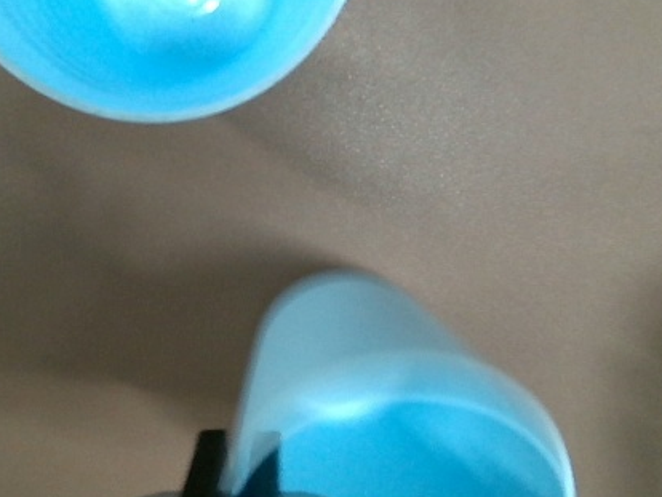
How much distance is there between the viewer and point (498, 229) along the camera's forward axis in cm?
20.4

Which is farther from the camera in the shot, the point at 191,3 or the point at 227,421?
the point at 227,421

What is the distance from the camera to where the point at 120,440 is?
0.205 metres

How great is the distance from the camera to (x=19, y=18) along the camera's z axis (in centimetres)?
12.3

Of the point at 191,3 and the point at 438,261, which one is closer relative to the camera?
the point at 191,3

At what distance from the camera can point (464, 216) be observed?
202 mm

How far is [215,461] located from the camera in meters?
0.142

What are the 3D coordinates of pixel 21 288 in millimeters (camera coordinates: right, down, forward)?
(-97, 13, 187)

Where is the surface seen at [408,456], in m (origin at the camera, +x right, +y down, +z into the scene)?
(0.023, 0.062, 0.187)

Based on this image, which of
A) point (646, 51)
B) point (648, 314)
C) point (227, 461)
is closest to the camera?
point (227, 461)

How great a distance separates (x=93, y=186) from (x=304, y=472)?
107 millimetres

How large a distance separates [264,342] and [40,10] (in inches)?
4.26

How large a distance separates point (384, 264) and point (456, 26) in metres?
0.076

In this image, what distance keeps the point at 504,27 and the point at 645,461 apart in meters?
0.163

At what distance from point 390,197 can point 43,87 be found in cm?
11.5

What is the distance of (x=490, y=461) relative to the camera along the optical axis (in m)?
0.171

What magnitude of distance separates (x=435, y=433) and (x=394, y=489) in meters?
0.020

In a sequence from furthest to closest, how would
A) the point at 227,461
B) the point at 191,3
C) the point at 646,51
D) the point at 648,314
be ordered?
the point at 648,314 > the point at 646,51 > the point at 191,3 > the point at 227,461

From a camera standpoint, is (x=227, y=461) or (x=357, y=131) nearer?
(x=227, y=461)

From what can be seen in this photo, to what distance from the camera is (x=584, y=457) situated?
23.1 cm

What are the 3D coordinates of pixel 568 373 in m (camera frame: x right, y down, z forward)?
(0.082, 0.043, 0.221)

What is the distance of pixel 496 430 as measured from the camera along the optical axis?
6.88 inches

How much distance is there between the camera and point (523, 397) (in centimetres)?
19.6
